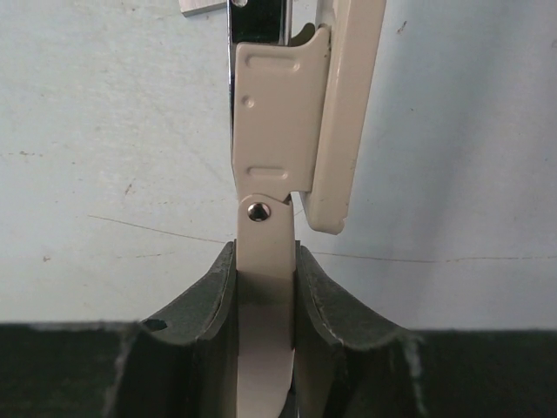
The direct distance between the surface at 325,109 and the surface at 496,29 works out to 153mm.
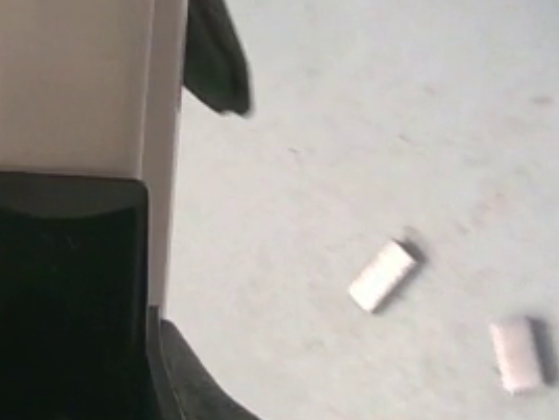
The direct distance between the surface at 167,124 and the surface at 484,268 works out to 232mm.
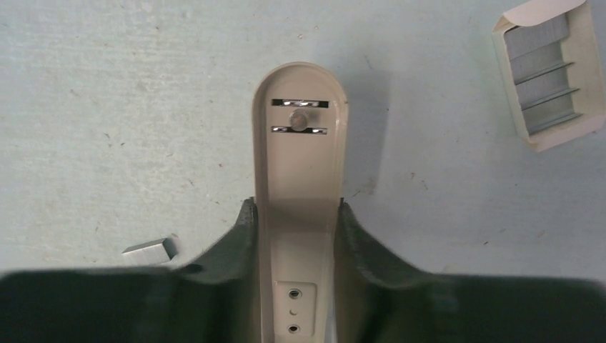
The direct distance between the surface at 217,113 and the surface at 552,46 works out to 162mm.
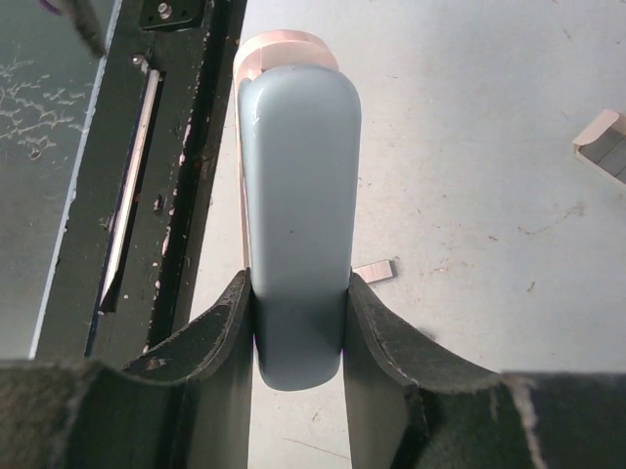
The direct distance between the surface at 57,202 and the surface at 462,261 works out to 375mm.
